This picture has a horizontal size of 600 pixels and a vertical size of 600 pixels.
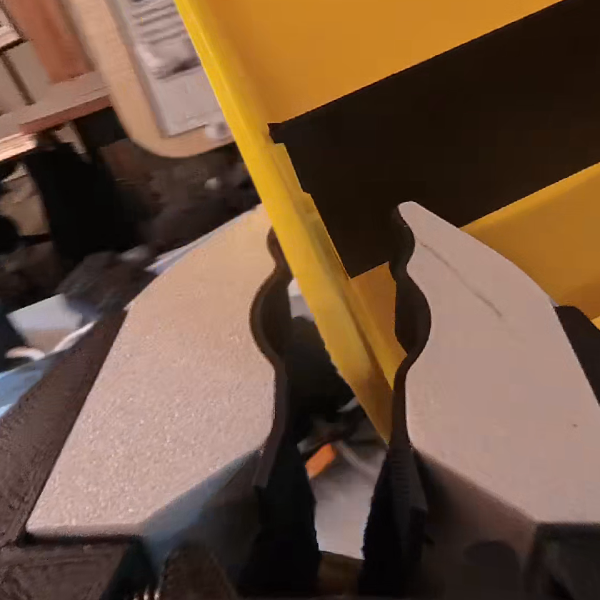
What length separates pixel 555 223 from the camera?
0.188 m

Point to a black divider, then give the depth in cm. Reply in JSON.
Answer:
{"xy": [588, 85], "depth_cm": 16.1}

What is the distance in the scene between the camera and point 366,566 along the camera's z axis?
29.5cm

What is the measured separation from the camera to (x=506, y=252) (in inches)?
7.38

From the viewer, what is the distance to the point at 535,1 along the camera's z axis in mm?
242
